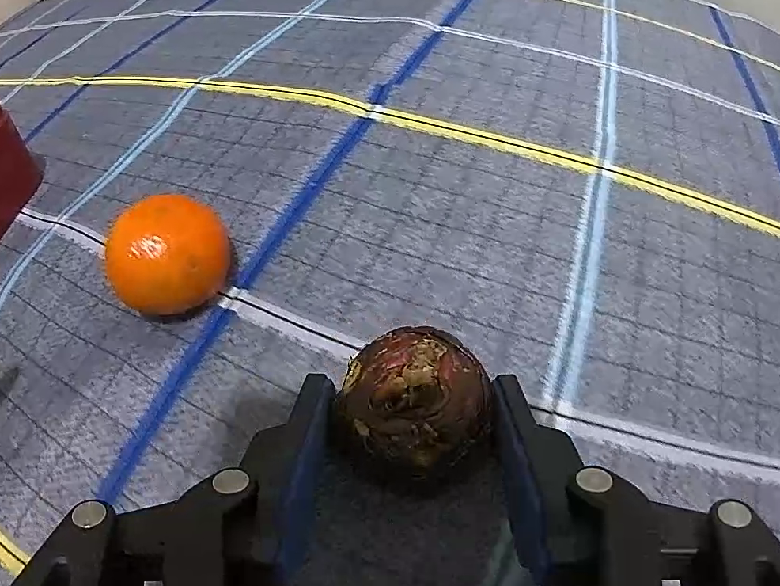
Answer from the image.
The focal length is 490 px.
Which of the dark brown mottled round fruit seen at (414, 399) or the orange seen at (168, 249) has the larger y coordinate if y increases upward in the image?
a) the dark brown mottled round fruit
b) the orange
b
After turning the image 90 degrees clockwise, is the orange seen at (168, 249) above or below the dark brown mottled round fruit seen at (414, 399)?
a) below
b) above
b
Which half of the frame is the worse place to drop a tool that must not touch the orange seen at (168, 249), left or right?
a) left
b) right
a
